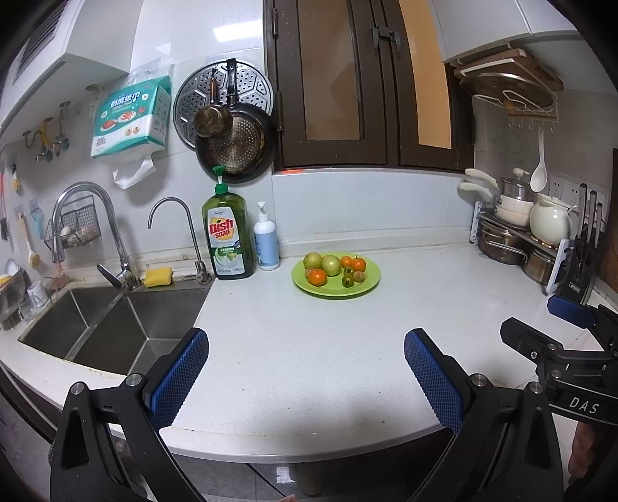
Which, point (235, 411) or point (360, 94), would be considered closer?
point (235, 411)

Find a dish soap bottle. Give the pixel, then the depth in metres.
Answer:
(229, 239), 0.561 metres

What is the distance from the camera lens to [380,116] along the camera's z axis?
0.630 metres

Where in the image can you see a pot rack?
(564, 256)

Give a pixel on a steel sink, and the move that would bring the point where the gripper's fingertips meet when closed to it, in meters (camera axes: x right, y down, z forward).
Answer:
(116, 328), offset (-0.565, 0.164, 0.390)

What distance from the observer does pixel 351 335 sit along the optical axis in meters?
0.403

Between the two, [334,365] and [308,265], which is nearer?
[334,365]

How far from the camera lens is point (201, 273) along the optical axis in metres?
0.607

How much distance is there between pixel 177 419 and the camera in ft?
0.806

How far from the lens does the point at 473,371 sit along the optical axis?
0.285 m

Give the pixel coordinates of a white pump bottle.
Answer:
(267, 241)

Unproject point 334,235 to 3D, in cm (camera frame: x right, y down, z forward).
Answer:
(8.7, -8.1, 72.1)

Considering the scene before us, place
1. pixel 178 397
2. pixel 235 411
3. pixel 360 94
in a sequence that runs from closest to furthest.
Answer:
1. pixel 178 397
2. pixel 235 411
3. pixel 360 94

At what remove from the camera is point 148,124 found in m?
0.421

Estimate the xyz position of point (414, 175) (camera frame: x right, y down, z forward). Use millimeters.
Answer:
(340, -273, 655)

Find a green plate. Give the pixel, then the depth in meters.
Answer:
[367, 284], 0.529 meters

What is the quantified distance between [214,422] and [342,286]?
396 mm

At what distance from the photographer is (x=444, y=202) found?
0.700 metres

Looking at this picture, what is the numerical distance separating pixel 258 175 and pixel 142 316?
58.8cm

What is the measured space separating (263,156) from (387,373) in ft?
1.844

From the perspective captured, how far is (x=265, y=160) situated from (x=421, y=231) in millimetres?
547

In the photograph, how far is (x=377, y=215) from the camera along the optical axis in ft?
2.312
